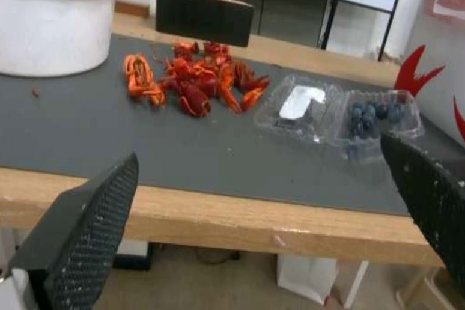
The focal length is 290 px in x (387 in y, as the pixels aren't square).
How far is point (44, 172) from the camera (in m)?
0.252
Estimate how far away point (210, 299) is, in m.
1.120
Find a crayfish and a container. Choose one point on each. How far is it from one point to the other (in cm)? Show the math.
Crayfish: at (204, 79), depth ≈ 43.1 cm
Container: at (28, 15), depth ≈ 34.2 cm
Gap across the image ≈ 20.5 cm
Depth gap = 43.1 - 34.2 = 8.9 cm
Distance = sqrt(gap across the image^2 + depth gap^2) = sqrt(20.5^2 + 8.9^2) = 22.3 cm
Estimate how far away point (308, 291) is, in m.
1.180
